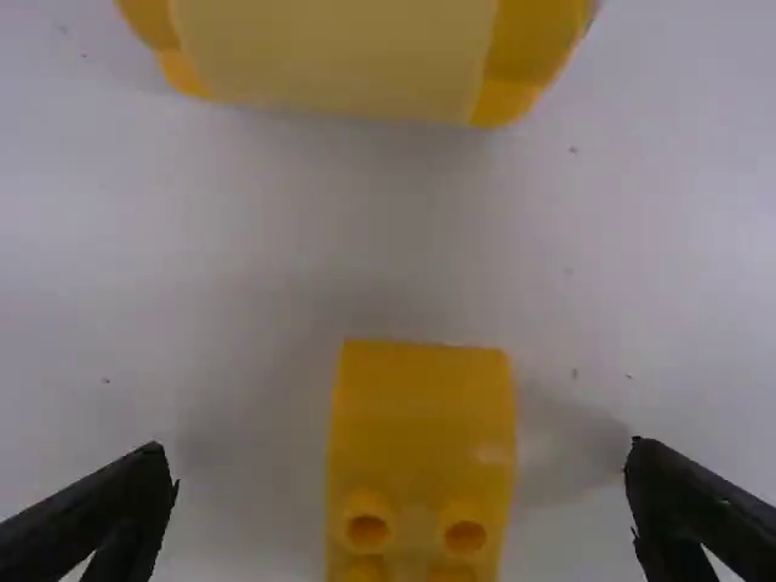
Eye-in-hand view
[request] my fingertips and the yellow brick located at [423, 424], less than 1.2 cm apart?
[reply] No
